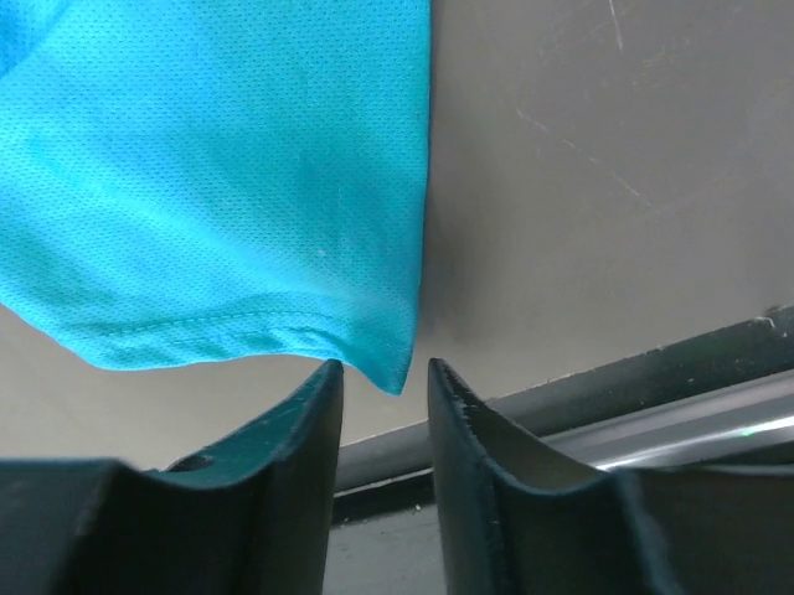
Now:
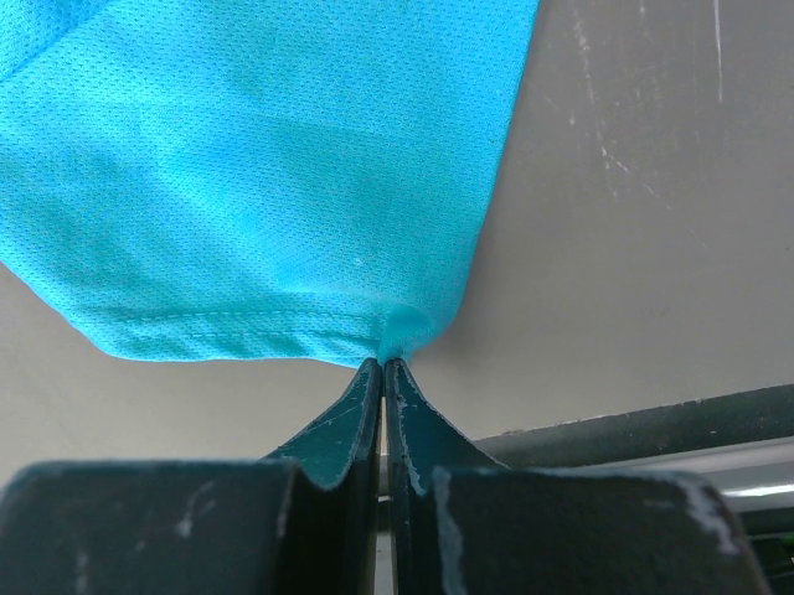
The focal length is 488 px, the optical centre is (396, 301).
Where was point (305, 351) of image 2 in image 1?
[283, 344]
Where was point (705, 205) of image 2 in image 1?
[628, 151]
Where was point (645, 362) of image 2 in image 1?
[603, 315]
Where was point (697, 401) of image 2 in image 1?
[660, 348]
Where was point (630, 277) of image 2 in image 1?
[571, 232]
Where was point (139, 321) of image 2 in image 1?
[121, 334]
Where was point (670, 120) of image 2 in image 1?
[577, 74]
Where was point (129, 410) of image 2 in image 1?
[134, 421]
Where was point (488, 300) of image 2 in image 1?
[440, 273]
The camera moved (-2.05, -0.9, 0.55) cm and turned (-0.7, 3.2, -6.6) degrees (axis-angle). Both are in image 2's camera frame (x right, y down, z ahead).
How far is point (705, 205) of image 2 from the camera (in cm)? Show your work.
Same point in image 1: (628, 151)
Lens distortion: small
With the camera's turn undone = (628, 151) rotated by (0.7, -3.2, 6.6) degrees = (612, 174)
Parallax in x = 612 - 705 = -93 px
Pixels from centre = 612 - 396 = 216 px
Depth = (focal length × move right - pixels from centre × move ahead) / parallax = (488 × (-2.05) - 216 × 0.55) / (-93) = (-1000.4 - 118.8) / (-93) = -1119.2 / (-93) = 12.0 cm
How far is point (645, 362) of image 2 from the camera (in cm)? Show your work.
Same point in image 1: (603, 315)
Lens distortion: small
With the camera's turn undone = (603, 315) rotated by (0.7, -3.2, 6.6) degrees = (569, 330)
Parallax in x = 569 - 645 = -76 px
Pixels from centre = 569 - 396 = 173 px
Depth = (focal length × move right - pixels from centre × move ahead) / parallax = (488 × (-2.05) - 173 × 0.55) / (-76) = (-1000.4 - 95.15) / (-76) = -1095.55 / (-76) = 14.4 cm
